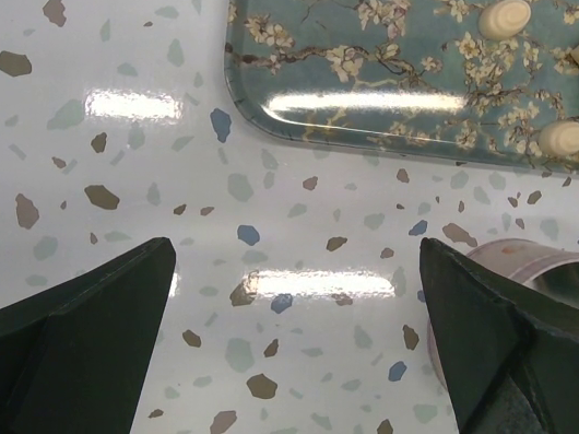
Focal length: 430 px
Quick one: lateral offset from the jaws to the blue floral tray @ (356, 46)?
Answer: 1.4 inches to the right
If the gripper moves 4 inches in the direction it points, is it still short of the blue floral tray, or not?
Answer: yes
